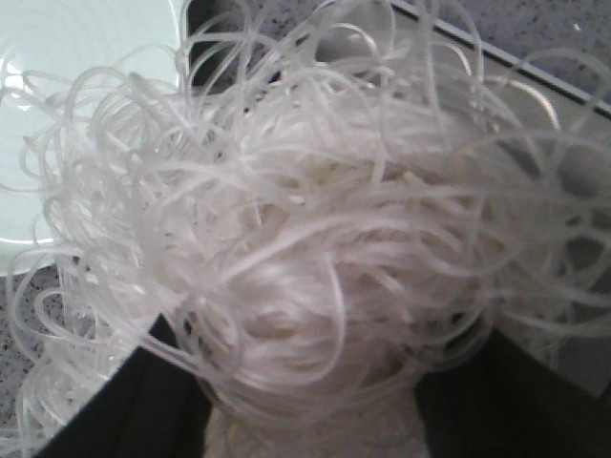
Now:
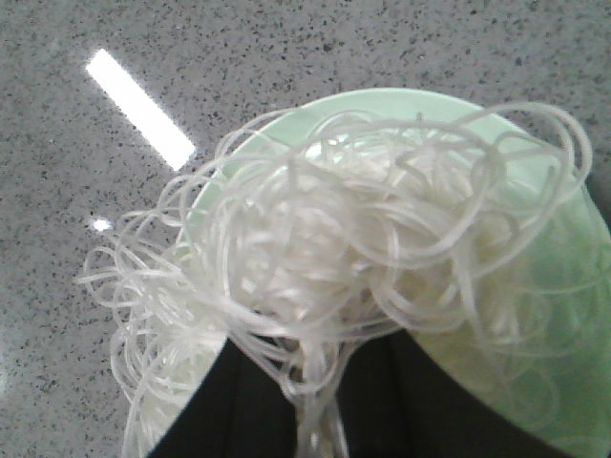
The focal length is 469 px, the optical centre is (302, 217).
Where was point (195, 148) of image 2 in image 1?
out of view
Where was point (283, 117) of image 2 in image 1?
out of view
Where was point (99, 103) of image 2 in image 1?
out of view
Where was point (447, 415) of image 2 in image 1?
on the gripper
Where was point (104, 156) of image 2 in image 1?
out of view
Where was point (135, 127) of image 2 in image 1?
out of view
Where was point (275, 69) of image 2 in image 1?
out of view
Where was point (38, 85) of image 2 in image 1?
out of view
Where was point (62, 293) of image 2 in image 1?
out of view
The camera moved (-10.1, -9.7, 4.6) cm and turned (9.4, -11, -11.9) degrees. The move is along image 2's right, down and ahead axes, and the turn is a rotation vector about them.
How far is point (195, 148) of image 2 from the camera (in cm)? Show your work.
Match in image 1: out of view, so can't triangulate
Estimated depth ≈ 24.7 cm
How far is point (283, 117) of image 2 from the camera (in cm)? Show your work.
Match in image 1: out of view, so can't triangulate
Estimated depth ≈ 20.2 cm
